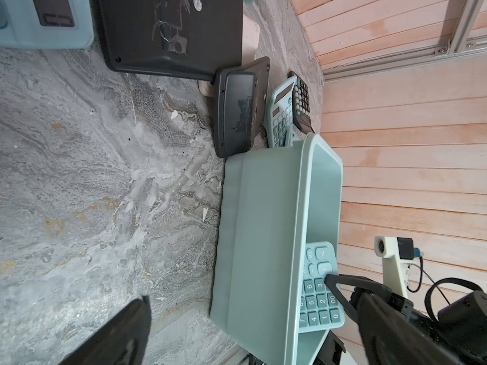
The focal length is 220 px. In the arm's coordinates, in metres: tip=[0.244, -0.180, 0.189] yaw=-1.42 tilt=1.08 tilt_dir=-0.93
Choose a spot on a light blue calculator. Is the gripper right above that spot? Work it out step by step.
Light blue calculator: at (31, 13)
Where the gripper would land: (78, 240)
Error right in the picture ≈ -0.031 m
Error up in the picture ≈ 0.146 m
Picture right, in the arm's axes = (cos(yaw), sin(yaw)) = (cos(-1.42), sin(-1.42)) = (0.150, -0.989)
Picture up, in the arm's axes = (-sin(yaw), cos(yaw)) = (0.989, 0.150)
Move = error right · picture right + error up · picture up = -0.031 · (0.150, -0.989) + 0.146 · (0.989, 0.150) = (0.140, 0.053) m
Target = tip + move = (0.244, -0.180) + (0.140, 0.053) = (0.384, -0.127) m
Distance to move = √(0.140² + 0.053²) = 0.150 m
Lined up (within 0.02 m)? 0.150 ≥ 0.02, so no
